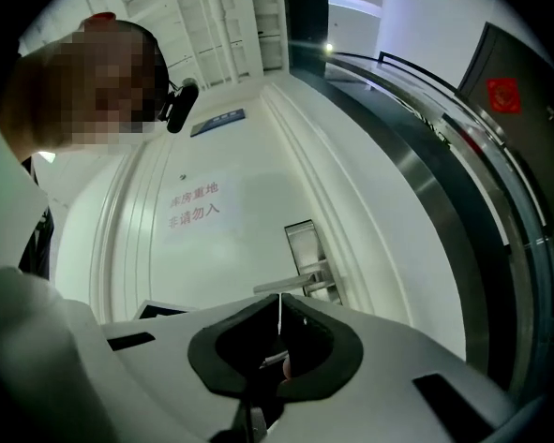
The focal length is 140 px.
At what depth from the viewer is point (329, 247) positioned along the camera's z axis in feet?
0.955

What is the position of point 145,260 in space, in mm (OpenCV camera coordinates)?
(-403, 118, 328)

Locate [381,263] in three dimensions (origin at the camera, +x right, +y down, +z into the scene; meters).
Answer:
(0.203, 0.081, 0.232)

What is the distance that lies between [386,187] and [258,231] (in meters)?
0.358

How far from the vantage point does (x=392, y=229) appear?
276mm

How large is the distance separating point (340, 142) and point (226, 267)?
491 mm

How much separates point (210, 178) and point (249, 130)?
26.2cm

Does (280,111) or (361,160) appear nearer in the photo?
(361,160)

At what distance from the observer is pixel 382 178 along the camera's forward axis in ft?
1.085

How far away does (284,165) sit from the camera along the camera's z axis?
0.409 metres

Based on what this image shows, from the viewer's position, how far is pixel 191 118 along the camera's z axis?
0.634 metres

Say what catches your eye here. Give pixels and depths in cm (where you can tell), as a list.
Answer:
- sign [193,204]: 38.7 cm
- steel rail [432,196]
- plate [304,246]: 30.3 cm

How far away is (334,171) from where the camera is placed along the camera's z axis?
1.074ft

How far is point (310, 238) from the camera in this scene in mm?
308

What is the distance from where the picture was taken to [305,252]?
0.298 m

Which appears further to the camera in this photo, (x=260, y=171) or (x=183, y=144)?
(x=183, y=144)

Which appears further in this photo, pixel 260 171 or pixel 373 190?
pixel 260 171

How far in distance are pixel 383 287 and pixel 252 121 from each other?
713 millimetres
